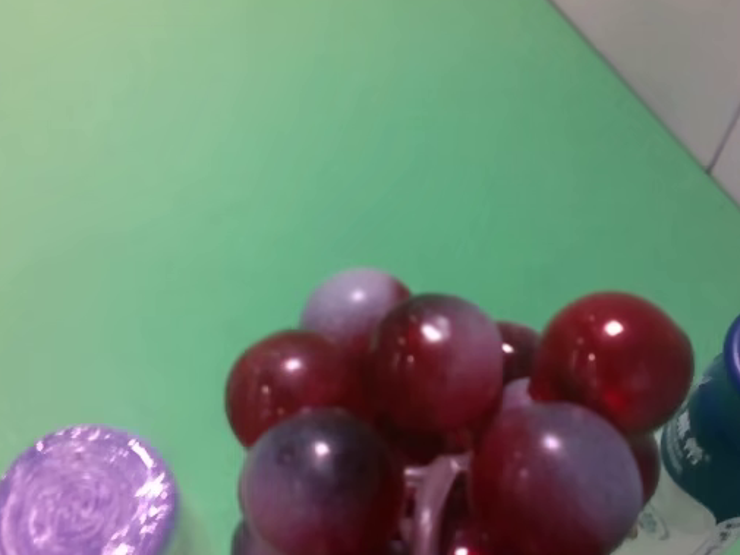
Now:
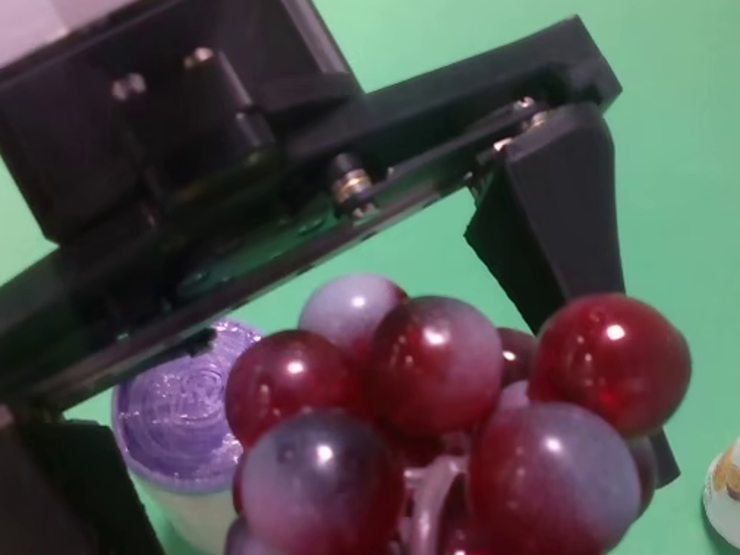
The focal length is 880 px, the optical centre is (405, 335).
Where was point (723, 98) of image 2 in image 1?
[580, 152]
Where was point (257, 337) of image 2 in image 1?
[132, 441]
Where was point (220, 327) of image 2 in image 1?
[91, 436]
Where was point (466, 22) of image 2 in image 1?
[331, 103]
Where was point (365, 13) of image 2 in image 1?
[231, 104]
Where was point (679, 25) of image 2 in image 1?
[532, 88]
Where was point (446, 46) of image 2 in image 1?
[313, 127]
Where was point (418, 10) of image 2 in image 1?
[283, 96]
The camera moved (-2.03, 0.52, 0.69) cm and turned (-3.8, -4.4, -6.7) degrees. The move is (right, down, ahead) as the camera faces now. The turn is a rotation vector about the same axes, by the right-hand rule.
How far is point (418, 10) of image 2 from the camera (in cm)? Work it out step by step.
Same point in image 1: (283, 96)
Lens distortion: small
With the camera's turn undone = (283, 96) rotated by (3.8, 4.4, 6.7) degrees = (382, 25)
Shift in x = 382 − 418 = -36 px
Pixels from centre = 382 − 405 = -23 px
Depth = (focal length × move right − pixels from centre × move ahead) / shift = (880 × (-2.03) − (-23) × 0.69) / (-36) = (-1786.4 − (-15.87)) / (-36) = -1770.53 / (-36) = 49.2 cm
